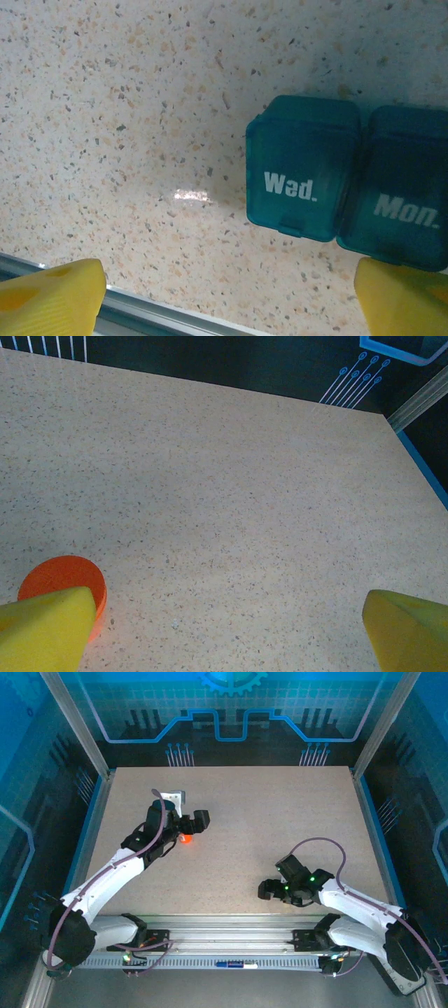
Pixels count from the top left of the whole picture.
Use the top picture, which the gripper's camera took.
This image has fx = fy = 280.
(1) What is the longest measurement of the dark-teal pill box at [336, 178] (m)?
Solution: 0.044 meters
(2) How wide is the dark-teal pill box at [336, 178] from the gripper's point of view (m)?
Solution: 0.029 meters
